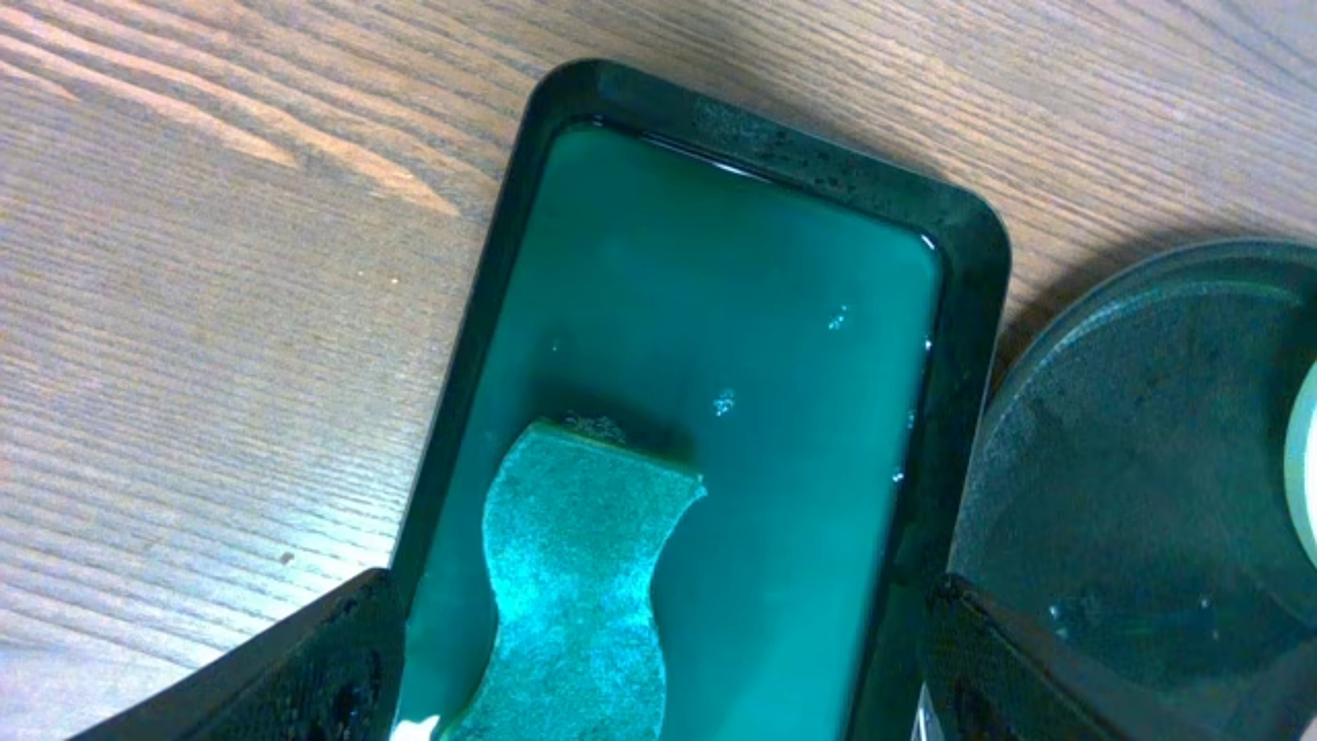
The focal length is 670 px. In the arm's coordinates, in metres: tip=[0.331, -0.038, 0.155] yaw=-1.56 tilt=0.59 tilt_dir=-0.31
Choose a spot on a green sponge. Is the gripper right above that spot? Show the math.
Green sponge: at (587, 503)
Going straight down, the gripper lands at: (575, 508)
Offset right in the picture ≈ 0.004 m
Offset up in the picture ≈ 0.002 m
Picture right, in the arm's axes = (cos(yaw), sin(yaw)) = (cos(-1.56), sin(-1.56)) = (0.011, -1.000)
Picture up, in the arm's axes = (-sin(yaw), cos(yaw)) = (1.000, 0.011)
Move = offset right × picture right + offset up × picture up = 0.004 × (0.011, -1.000) + 0.002 × (1.000, 0.011) = (0.002, -0.004) m
Target = tip + move = (0.331, -0.038) + (0.002, -0.004) = (0.333, -0.042) m
Distance to move = √(0.002² + (-0.004)²) = 0.004 m
Lined up (within 0.02 m)? 0.004 < 0.02, so yes
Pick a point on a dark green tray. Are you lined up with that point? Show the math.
Dark green tray: at (793, 167)
Going straight down, the gripper lands at: (575, 508)
Offset right in the picture ≈ 0.082 m
Offset up in the picture ≈ 0.130 m
Picture right, in the arm's axes = (cos(yaw), sin(yaw)) = (cos(-1.56), sin(-1.56)) = (0.011, -1.000)
Picture up, in the arm's axes = (-sin(yaw), cos(yaw)) = (1.000, 0.011)
Move = offset right × picture right + offset up × picture up = 0.082 × (0.011, -1.000) + 0.130 × (1.000, 0.011) = (0.131, -0.081) m
Target = tip + move = (0.331, -0.038) + (0.131, -0.081) = (0.462, -0.119) m
Distance to move = √(0.131² + (-0.081)²) = 0.154 m
Lined up (within 0.02 m)? 0.154 ≥ 0.02, so no
